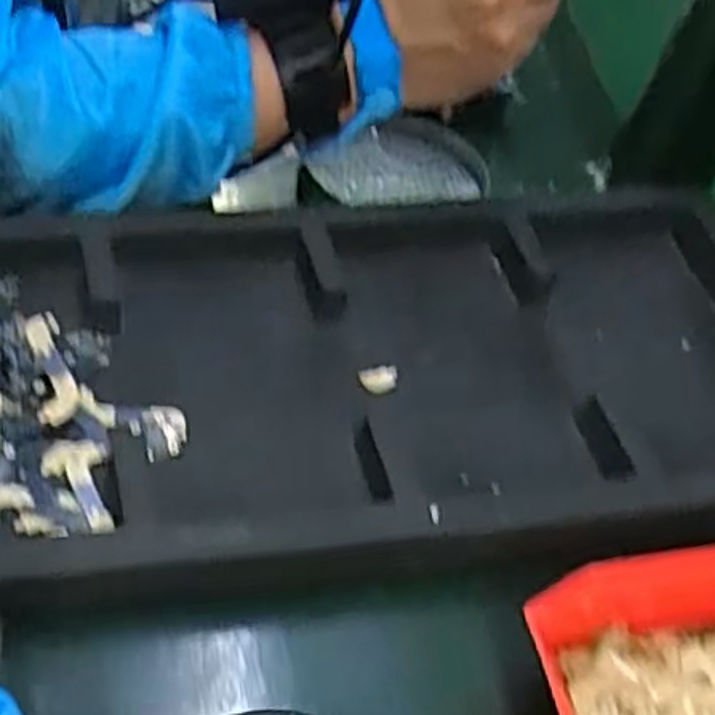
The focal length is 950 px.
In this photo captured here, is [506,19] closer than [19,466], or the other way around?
[19,466]

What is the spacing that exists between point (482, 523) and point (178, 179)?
0.845ft

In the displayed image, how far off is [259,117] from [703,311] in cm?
25.9

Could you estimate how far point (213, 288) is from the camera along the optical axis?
19.87 inches

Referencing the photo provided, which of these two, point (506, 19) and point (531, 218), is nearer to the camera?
point (506, 19)

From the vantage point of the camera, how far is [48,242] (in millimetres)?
485

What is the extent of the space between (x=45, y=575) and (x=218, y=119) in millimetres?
264

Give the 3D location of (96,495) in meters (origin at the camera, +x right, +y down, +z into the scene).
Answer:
(-0.112, 0.059, 0.396)

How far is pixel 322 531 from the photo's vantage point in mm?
391

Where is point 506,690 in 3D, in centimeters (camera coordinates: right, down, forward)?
(6.3, 14.1, 40.0)

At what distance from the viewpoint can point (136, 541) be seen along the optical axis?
0.37m

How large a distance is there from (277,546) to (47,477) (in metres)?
0.11

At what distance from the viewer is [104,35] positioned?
523 millimetres

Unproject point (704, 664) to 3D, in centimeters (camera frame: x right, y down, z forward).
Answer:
(13.6, 12.2, 38.5)

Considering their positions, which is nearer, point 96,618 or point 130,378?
point 96,618

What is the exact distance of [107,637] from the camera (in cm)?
38.3

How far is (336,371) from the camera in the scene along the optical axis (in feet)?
1.58

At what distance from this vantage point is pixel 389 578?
1.343ft

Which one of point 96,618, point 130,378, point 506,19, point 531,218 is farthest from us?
point 531,218

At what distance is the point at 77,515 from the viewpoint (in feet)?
1.28

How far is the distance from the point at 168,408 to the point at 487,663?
0.18 m

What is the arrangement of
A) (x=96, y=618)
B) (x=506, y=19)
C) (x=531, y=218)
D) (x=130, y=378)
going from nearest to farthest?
(x=96, y=618) → (x=130, y=378) → (x=506, y=19) → (x=531, y=218)

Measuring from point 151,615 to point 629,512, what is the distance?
0.694 ft
